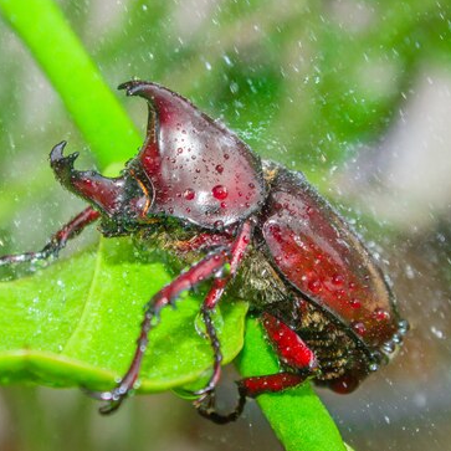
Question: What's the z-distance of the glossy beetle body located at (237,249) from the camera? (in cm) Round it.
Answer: About 14 cm

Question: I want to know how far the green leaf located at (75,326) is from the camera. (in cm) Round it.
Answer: About 12 cm

